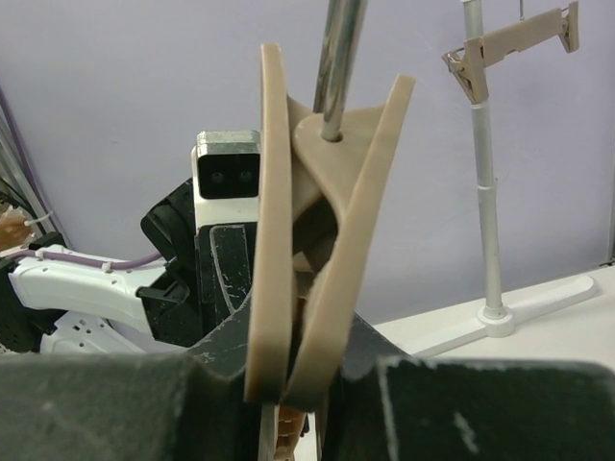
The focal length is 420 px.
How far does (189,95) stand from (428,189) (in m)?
0.438

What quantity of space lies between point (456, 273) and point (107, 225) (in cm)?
67.0

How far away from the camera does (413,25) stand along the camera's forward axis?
2.085 ft

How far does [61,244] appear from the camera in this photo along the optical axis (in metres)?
0.505

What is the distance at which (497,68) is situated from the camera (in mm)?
671

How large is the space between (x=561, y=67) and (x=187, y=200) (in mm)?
663

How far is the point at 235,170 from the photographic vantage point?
26.5 cm

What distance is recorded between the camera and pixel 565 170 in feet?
2.472

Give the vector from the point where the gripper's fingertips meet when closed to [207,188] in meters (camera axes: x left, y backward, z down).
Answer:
(0.061, -0.121, -0.045)

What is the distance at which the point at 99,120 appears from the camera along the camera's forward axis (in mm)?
661

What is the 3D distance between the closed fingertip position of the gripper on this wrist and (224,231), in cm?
11.8

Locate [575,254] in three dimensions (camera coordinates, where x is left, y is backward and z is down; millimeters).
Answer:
(-532, -830, 47)

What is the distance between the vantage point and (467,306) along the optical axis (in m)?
0.759

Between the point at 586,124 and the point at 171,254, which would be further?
the point at 586,124

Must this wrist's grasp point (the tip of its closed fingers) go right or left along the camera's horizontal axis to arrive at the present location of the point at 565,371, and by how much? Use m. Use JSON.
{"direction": "right", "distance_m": 0.026}

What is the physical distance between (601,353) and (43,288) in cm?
73.9

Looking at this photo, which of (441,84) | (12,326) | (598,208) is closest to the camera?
(12,326)

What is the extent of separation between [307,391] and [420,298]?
0.819 metres

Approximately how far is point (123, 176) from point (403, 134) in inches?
18.93

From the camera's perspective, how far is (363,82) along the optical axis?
0.665 meters

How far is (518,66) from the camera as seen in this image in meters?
0.672

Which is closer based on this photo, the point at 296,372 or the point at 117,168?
the point at 296,372

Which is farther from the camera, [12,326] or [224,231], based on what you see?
[12,326]

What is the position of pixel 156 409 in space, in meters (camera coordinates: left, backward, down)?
(0.012, -0.032, 0.014)

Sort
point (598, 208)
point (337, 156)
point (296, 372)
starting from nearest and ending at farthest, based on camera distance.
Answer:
point (296, 372) < point (337, 156) < point (598, 208)

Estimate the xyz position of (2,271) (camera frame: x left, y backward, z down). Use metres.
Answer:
(0.326, -0.434, 0.044)

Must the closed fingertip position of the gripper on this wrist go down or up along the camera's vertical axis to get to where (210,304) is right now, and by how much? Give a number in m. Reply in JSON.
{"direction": "down", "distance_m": 0.030}
